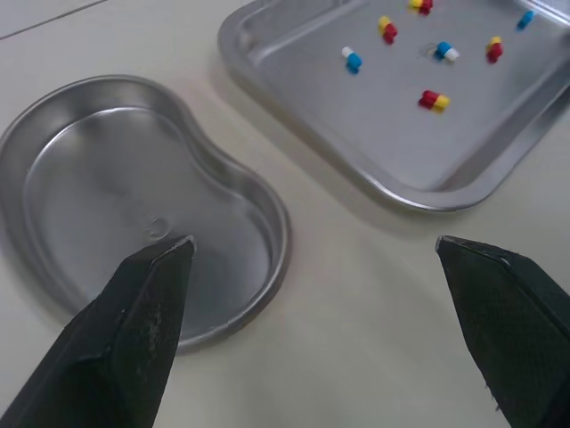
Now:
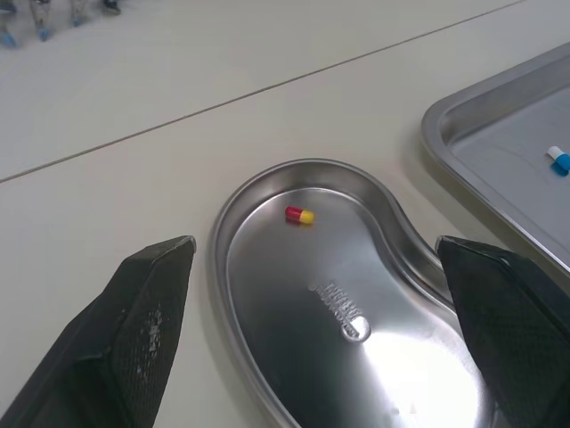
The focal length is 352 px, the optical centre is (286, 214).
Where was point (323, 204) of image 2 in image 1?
[127, 124]
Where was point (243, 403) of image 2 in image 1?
[42, 315]
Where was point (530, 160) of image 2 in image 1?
[327, 62]
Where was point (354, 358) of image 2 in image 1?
hidden
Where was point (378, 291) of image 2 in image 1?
[182, 194]
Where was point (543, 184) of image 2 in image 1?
[337, 80]
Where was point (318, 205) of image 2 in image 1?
[121, 126]
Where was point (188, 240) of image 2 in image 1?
on the gripper
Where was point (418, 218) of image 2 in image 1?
[222, 125]
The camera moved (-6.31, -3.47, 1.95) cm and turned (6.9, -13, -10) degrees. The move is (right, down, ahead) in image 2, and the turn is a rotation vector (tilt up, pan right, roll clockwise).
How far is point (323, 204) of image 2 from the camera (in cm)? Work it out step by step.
In image 1: (127, 124)
Lens distortion: small
Corrected for the turn = (127, 124) rotated by (-6.9, 13, 10) degrees = (231, 155)
Parallax in x = 231 - 323 = -92 px
Pixels from centre = 231 - 286 = -55 px
Depth = (focal length * move right - pixels from centre * move ahead) / parallax = (352 * (-6.31) - (-55) * 1.95) / (-92) = (-2221.12 - (-107.25)) / (-92) = -2113.87 / (-92) = 23.0 cm
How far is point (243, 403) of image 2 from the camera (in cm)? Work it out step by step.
In image 1: (42, 315)
Lens distortion: small
Corrected for the turn = (42, 315) rotated by (-6.9, 13, 10) degrees = (124, 313)
Parallax in x = 124 - 243 = -119 px
Pixels from centre = 124 - 286 = -162 px
Depth = (focal length * move right - pixels from centre * move ahead) / parallax = (352 * (-6.31) - (-162) * 1.95) / (-119) = (-2221.12 - (-315.9)) / (-119) = -1905.22 / (-119) = 16.0 cm
